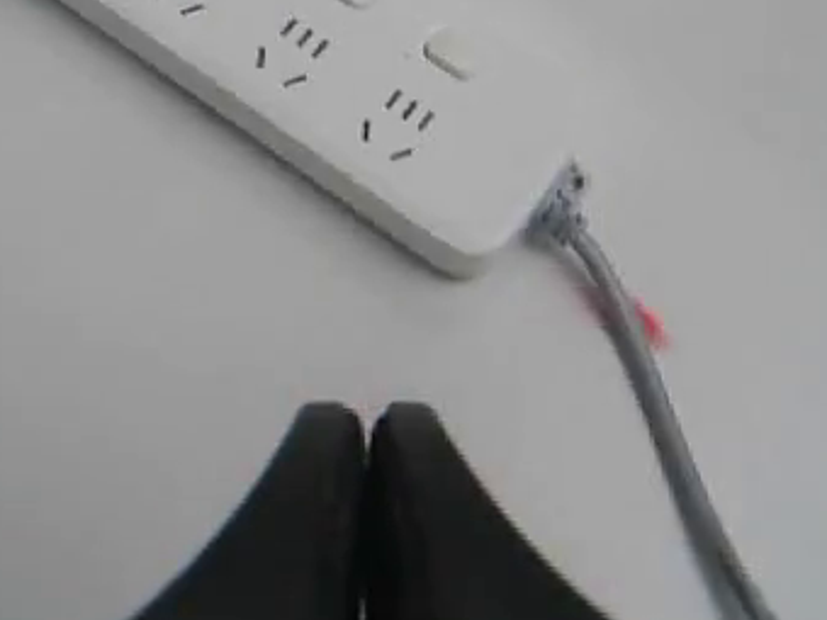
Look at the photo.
How far must I translate sideways so my jaws align with the power strip at (370, 91), in centimetres? Return JSON. Positive means right.
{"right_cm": 0.8}
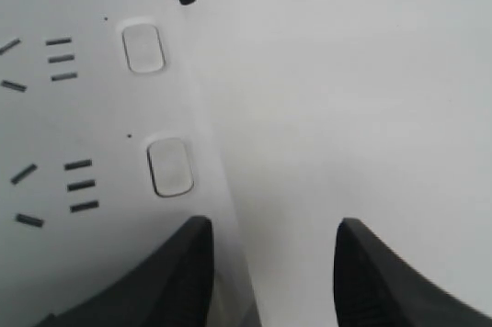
How far must I translate sideways so my jaws align with the switch at (168, 154), in centimetres? Return JSON. Positive means right.
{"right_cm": -3.2}
